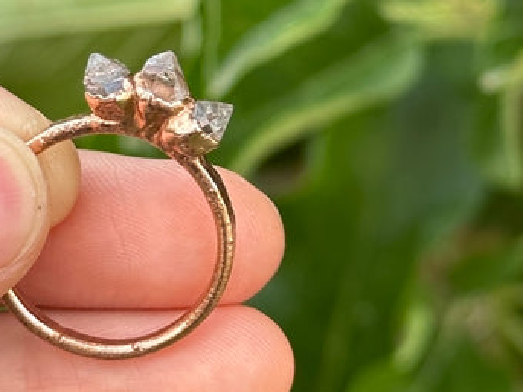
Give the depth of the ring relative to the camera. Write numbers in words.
One hundred fifty millimetres
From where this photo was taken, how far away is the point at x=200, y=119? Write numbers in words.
One hundred forty-nine millimetres
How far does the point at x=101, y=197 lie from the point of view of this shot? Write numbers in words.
One hundred sixty-nine millimetres
